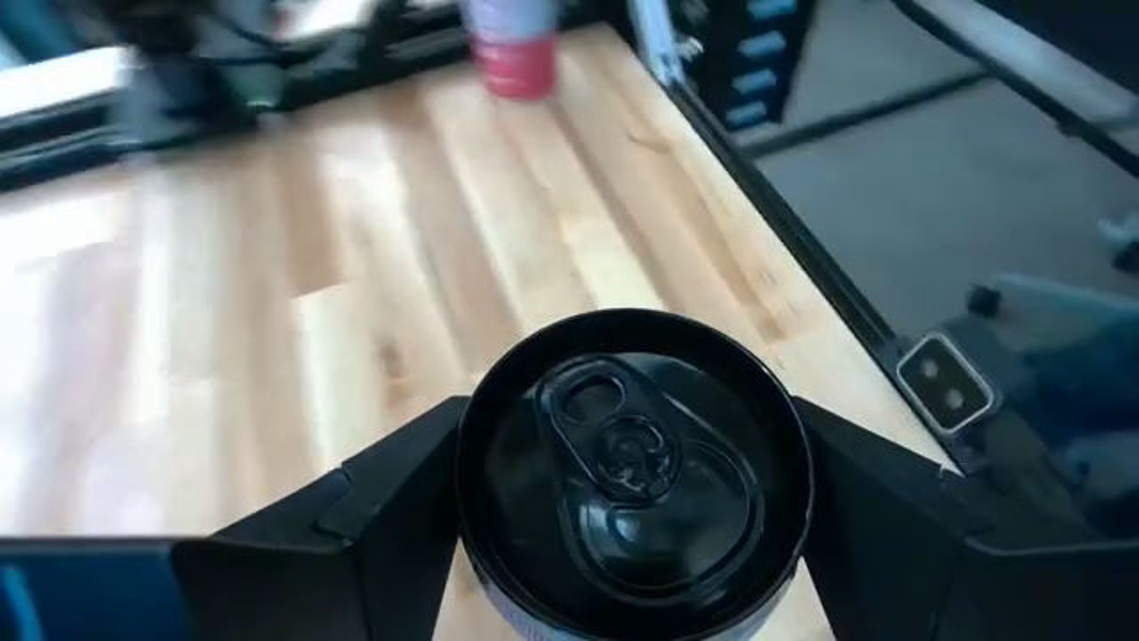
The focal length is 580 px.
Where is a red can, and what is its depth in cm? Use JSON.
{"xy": [527, 70], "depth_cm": 44.8}
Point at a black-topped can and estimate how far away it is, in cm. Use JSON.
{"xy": [634, 479], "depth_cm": 8.7}
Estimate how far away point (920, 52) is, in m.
1.781
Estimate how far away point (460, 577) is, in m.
0.283
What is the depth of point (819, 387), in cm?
32.6
